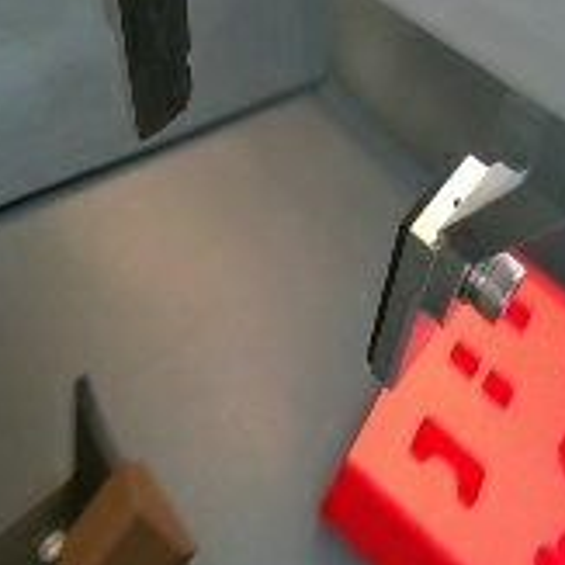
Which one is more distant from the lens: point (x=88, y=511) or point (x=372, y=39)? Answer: Probably point (x=372, y=39).
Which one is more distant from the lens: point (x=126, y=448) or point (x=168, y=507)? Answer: Probably point (x=126, y=448).
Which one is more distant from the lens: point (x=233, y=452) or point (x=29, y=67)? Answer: Probably point (x=29, y=67).
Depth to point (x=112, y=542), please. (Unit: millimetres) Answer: 195 mm, roughly.
